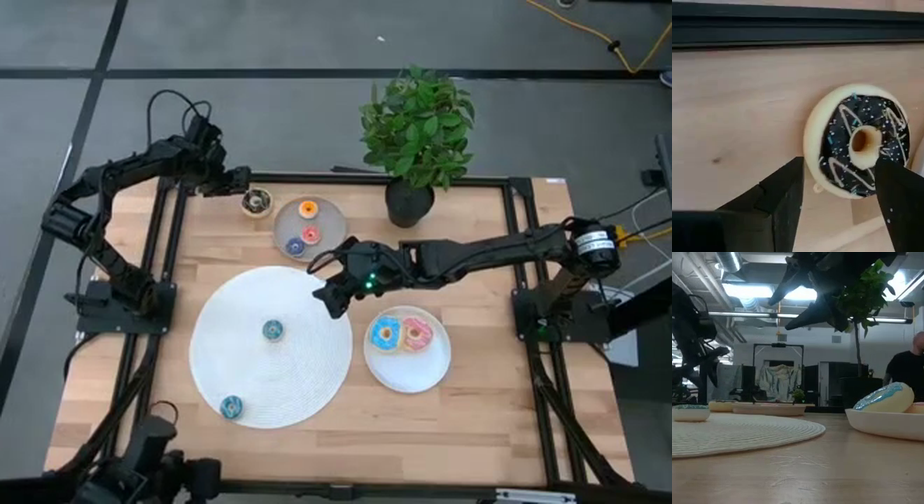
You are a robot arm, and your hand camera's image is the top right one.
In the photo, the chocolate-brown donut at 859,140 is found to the right of the gripper.
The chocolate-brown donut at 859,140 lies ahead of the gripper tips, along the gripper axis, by 2.3 in.
